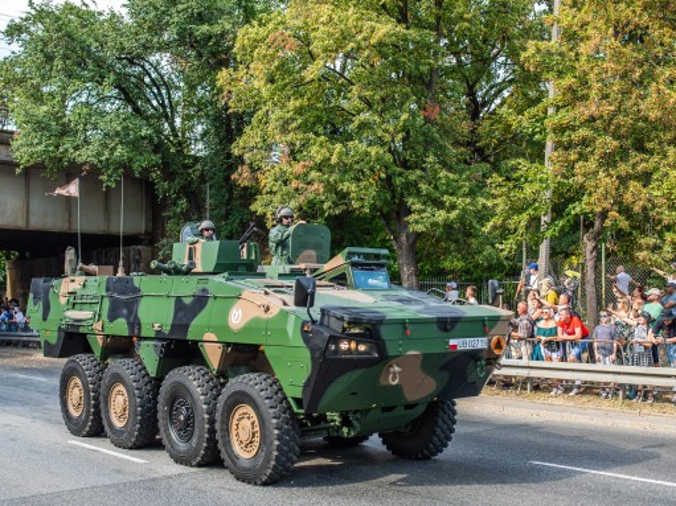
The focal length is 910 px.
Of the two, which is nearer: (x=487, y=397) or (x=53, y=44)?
(x=487, y=397)

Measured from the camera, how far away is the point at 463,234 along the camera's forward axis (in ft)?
79.2

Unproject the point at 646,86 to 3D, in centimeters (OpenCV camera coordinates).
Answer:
(597, -323, 1767)

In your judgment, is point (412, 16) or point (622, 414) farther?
point (412, 16)

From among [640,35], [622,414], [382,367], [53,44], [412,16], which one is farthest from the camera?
[53,44]

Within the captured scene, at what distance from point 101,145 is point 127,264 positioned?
23.9 ft

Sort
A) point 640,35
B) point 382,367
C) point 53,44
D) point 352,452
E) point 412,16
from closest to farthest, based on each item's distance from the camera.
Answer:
point 382,367
point 352,452
point 640,35
point 412,16
point 53,44

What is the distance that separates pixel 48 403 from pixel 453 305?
845cm

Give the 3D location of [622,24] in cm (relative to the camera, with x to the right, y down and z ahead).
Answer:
(564, -454, 1809)

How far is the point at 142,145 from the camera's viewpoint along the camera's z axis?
29150mm

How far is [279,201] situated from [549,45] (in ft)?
28.9

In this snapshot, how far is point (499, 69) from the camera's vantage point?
2865cm

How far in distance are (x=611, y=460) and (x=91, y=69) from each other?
23373mm

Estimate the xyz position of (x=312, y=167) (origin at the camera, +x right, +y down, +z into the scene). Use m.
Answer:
(-0.64, -2.20, 23.36)

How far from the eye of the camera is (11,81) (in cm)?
3034

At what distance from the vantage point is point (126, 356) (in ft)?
38.0

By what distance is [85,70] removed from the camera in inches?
1145

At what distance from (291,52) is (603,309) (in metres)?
11.0

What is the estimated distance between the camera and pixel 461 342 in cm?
883

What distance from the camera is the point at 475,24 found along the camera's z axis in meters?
24.0

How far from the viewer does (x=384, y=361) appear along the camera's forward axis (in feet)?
27.1

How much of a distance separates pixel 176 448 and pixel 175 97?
76.4 feet

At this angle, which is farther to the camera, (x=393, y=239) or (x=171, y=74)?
(x=171, y=74)
